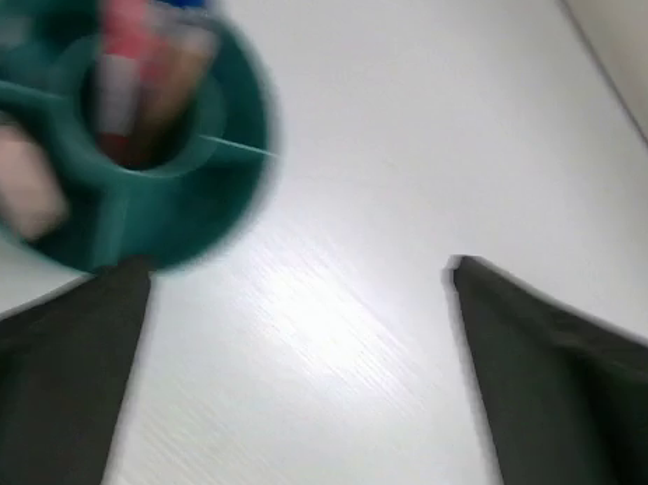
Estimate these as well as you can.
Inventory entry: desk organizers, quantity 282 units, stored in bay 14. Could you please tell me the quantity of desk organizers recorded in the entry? The recorded quantity is 282 units.
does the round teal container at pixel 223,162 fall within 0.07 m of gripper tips No
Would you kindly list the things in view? Green divided holder with blurry items, pale surface, dark gripper fingers
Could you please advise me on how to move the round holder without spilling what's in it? Keep it upright and level, and move it slowly so that nothing falls out.
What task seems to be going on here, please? It isn't clear, as the gripper is open and holding nothing, but it may be about to pick up or put away something at the holder.
